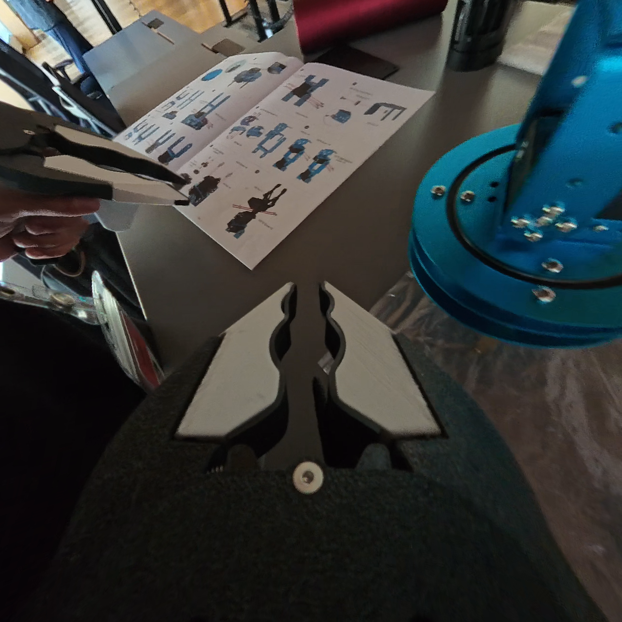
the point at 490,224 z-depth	12.2 cm.
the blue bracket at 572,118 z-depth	7.0 cm.
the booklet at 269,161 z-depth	30.7 cm.
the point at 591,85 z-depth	6.3 cm.
